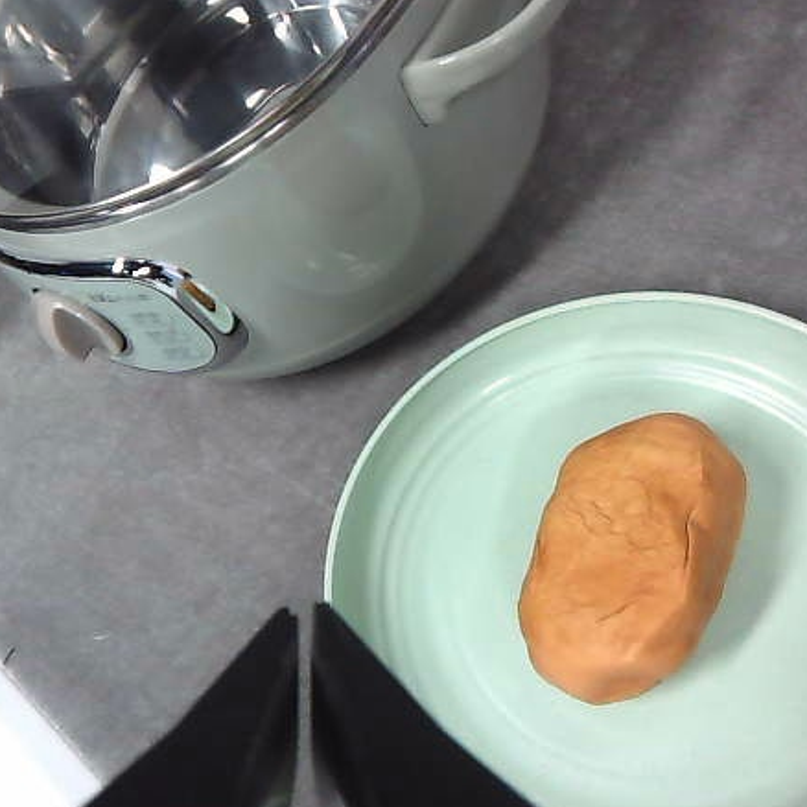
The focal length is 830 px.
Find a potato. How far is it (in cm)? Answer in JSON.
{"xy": [643, 514], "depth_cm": 23.4}
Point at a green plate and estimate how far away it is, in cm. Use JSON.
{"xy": [741, 763], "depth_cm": 24.8}
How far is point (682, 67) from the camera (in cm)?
35.5
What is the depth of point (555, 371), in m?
0.314
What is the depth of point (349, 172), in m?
0.270
